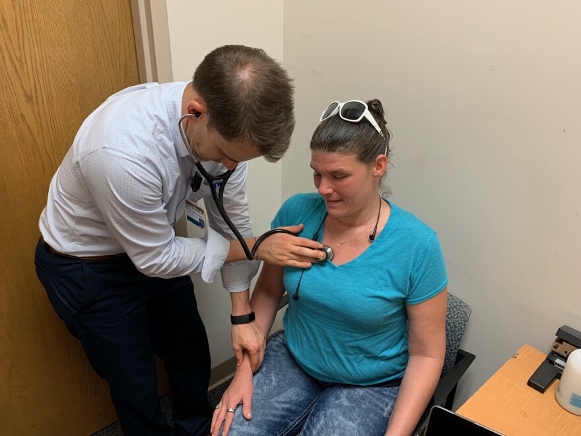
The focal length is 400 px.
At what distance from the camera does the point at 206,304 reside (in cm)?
197

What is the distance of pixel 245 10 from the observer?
163 cm

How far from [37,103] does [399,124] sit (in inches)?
48.4

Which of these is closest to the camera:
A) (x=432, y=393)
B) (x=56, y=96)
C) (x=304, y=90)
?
(x=432, y=393)

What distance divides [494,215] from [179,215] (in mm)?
1017

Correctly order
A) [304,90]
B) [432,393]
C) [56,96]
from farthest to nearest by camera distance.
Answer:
1. [304,90]
2. [56,96]
3. [432,393]

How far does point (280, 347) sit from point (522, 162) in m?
0.97

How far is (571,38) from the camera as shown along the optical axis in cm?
105

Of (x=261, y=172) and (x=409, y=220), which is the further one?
(x=261, y=172)

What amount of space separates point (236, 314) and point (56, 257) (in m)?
0.58

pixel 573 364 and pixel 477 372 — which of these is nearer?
pixel 573 364

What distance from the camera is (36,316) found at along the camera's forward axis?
5.05 feet

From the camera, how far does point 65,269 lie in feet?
3.99

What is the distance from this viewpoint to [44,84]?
131cm

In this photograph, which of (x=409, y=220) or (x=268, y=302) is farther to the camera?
(x=268, y=302)

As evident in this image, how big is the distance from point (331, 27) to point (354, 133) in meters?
0.71

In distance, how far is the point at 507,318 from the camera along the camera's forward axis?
4.44 ft

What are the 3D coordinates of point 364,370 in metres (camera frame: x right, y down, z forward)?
(0.22, 0.45, 1.20)

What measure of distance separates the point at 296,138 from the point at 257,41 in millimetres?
440

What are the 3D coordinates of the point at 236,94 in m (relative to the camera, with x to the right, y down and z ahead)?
(-0.12, -0.27, 0.89)

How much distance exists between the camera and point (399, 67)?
1.41 metres

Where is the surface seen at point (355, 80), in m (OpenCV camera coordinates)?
(0.25, -0.53, 1.56)

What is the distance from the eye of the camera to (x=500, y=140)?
1.23 metres
